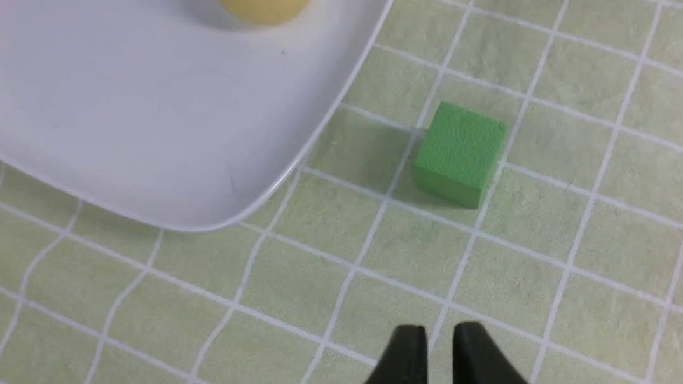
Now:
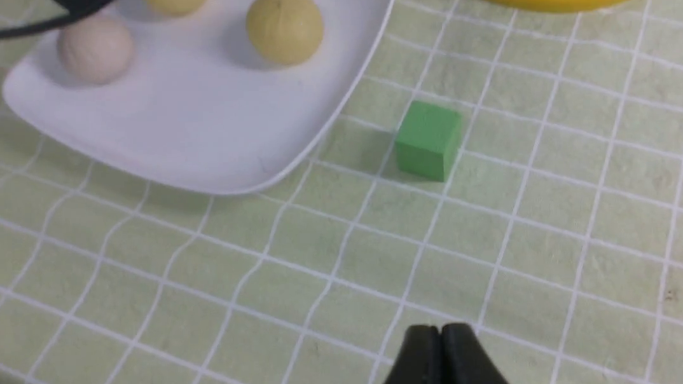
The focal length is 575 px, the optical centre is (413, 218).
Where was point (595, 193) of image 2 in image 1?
[682, 237]
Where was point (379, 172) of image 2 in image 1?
[391, 190]
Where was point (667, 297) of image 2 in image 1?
out of view
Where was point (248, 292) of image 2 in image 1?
[214, 358]
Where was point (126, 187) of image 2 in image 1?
[53, 196]
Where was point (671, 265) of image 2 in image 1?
out of view
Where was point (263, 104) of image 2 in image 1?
[235, 81]
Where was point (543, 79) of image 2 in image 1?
[620, 60]
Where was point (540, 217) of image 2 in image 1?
[605, 269]
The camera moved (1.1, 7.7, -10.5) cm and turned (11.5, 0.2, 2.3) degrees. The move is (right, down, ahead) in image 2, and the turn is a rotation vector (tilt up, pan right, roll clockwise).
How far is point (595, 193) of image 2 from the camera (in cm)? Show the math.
Same point in image 1: (682, 237)
Lens distortion: small
With the camera's turn undone = (682, 237) rotated by (-11.5, -0.2, -2.3) degrees = (689, 344)
Shift in y = 344 − 193 = 151 px
Pixels from centre = 344 − 218 = 126 px
Depth = (focal length × move down − pixels from centre × move ahead) ÷ shift = (575 × 7.7 − 126 × (-10.5)) ÷ 151 = (4427.5 − (-1323)) ÷ 151 = 5750.5 ÷ 151 = 38.1 cm
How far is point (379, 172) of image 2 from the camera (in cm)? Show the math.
Same point in image 1: (391, 190)
Lens distortion: small
With the camera's turn undone = (391, 190) rotated by (-11.5, -0.2, -2.3) degrees = (390, 307)
Shift in y = 307 − 172 = 135 px
Pixels from centre = 307 − 218 = 89 px
Depth = (focal length × move down − pixels from centre × move ahead) ÷ shift = (575 × 7.7 − 89 × (-10.5)) ÷ 135 = (4427.5 − (-934.5)) ÷ 135 = 5362 ÷ 135 = 39.7 cm
